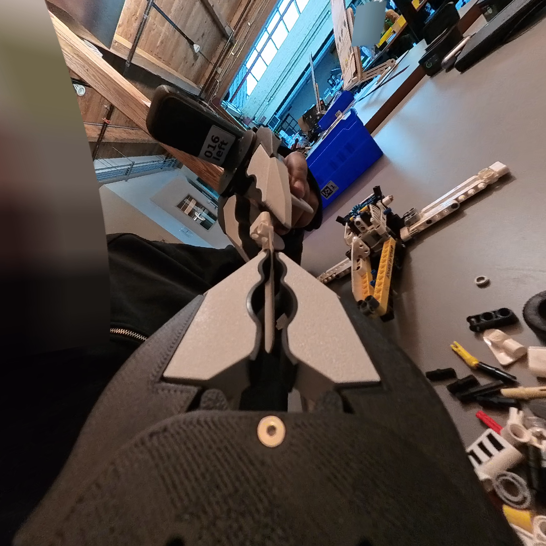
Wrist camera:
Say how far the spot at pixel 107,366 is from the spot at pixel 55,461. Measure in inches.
3.1 in

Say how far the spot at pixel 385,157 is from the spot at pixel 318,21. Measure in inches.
262.9 in

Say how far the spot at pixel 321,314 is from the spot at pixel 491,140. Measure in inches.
12.7 in

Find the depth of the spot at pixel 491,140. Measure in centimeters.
25.4 cm

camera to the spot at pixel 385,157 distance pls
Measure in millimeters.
482 mm

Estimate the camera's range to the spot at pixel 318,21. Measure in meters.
4.808 m

